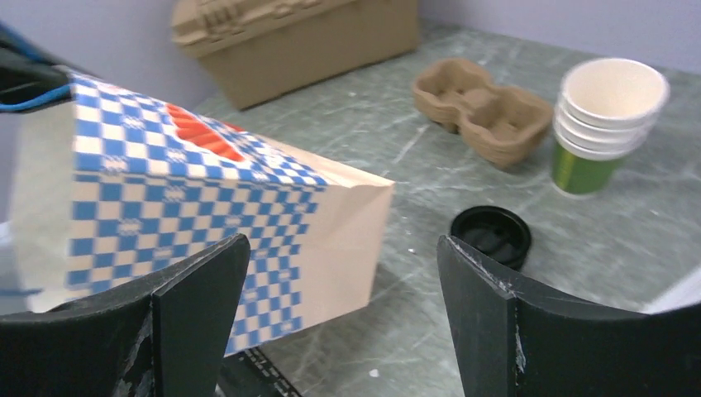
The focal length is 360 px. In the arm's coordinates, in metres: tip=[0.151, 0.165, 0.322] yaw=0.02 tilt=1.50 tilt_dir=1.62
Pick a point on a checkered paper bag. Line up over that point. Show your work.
Checkered paper bag: at (147, 179)
Where the gripper would land: (426, 375)
Gap right in the image: about -0.116 m
Gap up in the image: about 0.052 m
Image right, in the arm's axes = (cos(yaw), sin(yaw)) = (cos(0.02), sin(0.02)) = (1.000, 0.020)
Image up, in the arm's axes = (-sin(yaw), cos(yaw)) = (-0.020, 1.000)
Move = gap right * image right + gap up * image up = -0.116 * (1.000, 0.020) + 0.052 * (-0.020, 1.000) = (-0.117, 0.050) m
New position = tip + move = (0.151, 0.165) + (-0.117, 0.050) = (0.034, 0.215) m
Distance to move = sqrt((-0.117)^2 + 0.050^2) = 0.127 m
Lined up before moving (within 0.02 m)? 0.127 >= 0.02, so no
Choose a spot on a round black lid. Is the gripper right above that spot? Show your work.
Round black lid: at (488, 227)
Where the gripper would land: (426, 375)
Gap right in the image: about 0.094 m
Gap up in the image: about 0.154 m
Image right, in the arm's axes = (cos(yaw), sin(yaw)) = (cos(0.02), sin(0.02)) = (1.000, 0.020)
Image up, in the arm's axes = (-sin(yaw), cos(yaw)) = (-0.020, 1.000)
Move = gap right * image right + gap up * image up = 0.094 * (1.000, 0.020) + 0.154 * (-0.020, 1.000) = (0.091, 0.156) m
New position = tip + move = (0.151, 0.165) + (0.091, 0.156) = (0.242, 0.321) m
Distance to move = sqrt(0.091^2 + 0.156^2) = 0.181 m
Lined up (within 0.02 m)? 0.181 >= 0.02, so no
